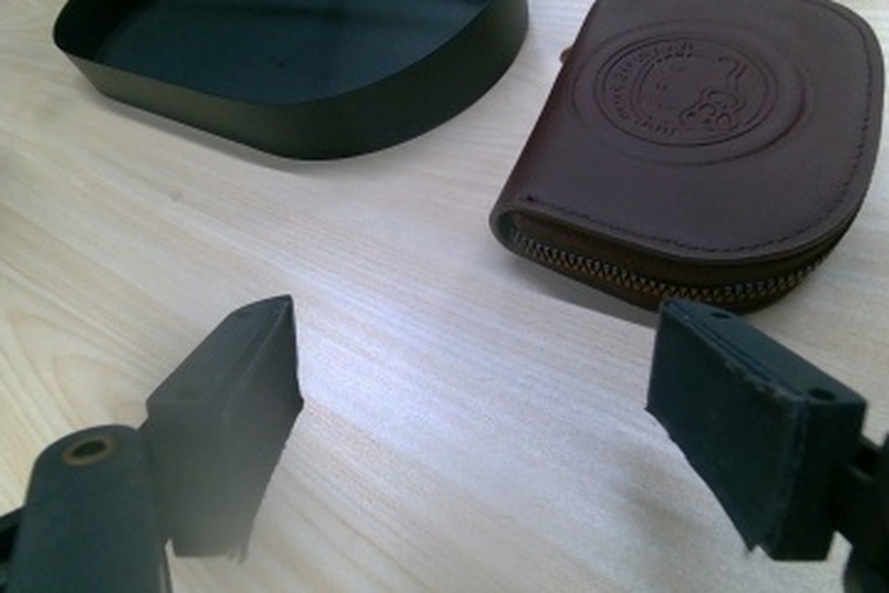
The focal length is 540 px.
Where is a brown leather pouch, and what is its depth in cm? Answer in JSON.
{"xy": [682, 191], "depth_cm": 13.5}
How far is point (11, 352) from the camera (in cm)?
20.8
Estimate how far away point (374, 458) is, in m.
0.148
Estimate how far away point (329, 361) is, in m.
0.168
